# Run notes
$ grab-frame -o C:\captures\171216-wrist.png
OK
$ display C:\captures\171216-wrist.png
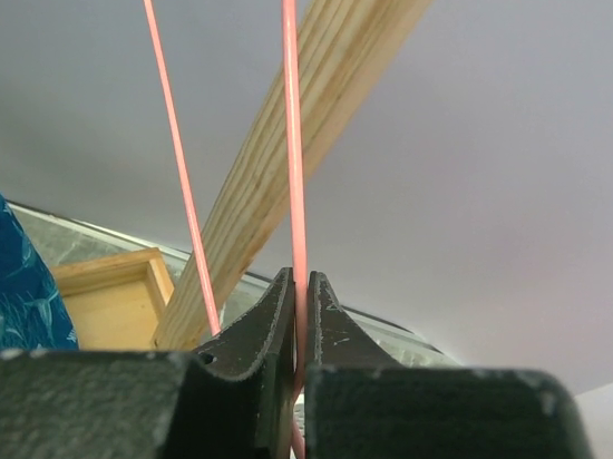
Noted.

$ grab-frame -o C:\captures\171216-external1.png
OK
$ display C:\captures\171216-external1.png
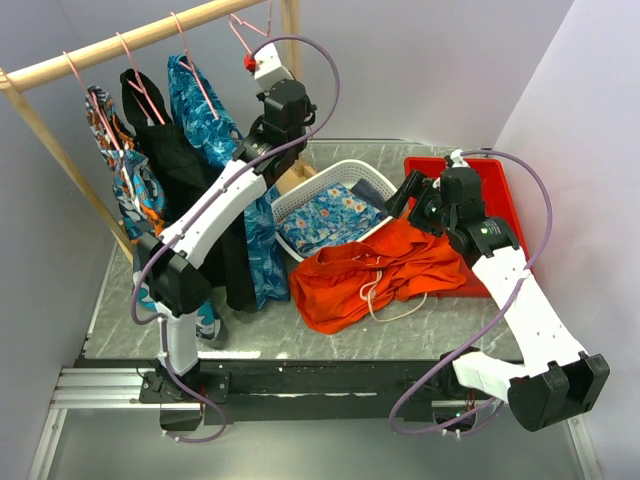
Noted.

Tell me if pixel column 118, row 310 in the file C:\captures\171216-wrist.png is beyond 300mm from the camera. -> Yes.
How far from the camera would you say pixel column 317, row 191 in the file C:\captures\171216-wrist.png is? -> ~495mm.
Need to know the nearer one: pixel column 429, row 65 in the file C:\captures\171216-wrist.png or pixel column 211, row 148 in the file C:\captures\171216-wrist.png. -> Pixel column 429, row 65 in the file C:\captures\171216-wrist.png.
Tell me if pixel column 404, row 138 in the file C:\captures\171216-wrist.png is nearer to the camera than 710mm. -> Yes.
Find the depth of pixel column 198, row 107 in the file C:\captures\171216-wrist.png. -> ~426mm.
